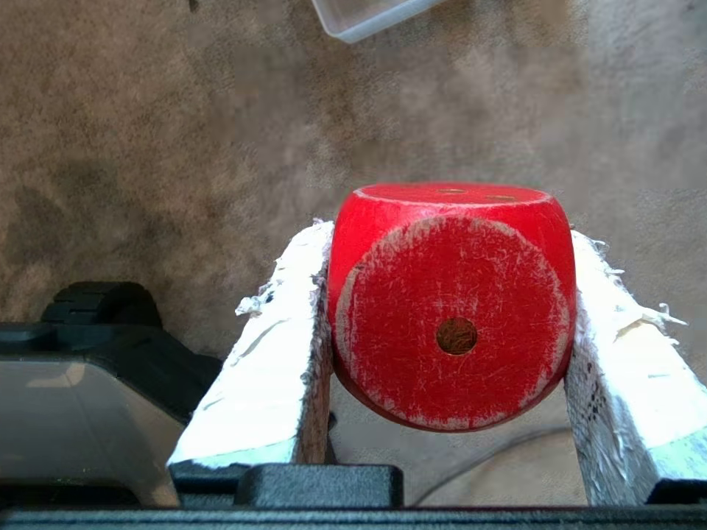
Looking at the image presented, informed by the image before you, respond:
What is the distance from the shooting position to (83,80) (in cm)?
56.5

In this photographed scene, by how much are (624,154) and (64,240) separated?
0.668 metres

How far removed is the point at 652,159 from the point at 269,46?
0.449 meters

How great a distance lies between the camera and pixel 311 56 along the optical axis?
1.739ft

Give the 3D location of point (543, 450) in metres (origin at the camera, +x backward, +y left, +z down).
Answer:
(-0.598, -0.249, 0.244)

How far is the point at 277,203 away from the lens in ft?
1.854

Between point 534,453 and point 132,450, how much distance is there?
0.475m

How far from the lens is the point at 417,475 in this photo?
2.059ft

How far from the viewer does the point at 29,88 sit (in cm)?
57.4

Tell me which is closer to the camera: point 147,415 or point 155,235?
point 147,415

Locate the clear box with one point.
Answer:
[362,18]

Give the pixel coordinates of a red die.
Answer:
[451, 308]

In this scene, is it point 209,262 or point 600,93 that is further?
point 209,262

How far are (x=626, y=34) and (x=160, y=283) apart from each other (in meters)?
0.607

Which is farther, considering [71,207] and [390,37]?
[71,207]

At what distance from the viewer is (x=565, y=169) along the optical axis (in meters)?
0.520

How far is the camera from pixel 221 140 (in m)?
0.559

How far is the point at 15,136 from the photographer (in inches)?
23.12

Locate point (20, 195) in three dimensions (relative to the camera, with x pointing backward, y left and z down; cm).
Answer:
(-60.0, 39.1, -8.2)
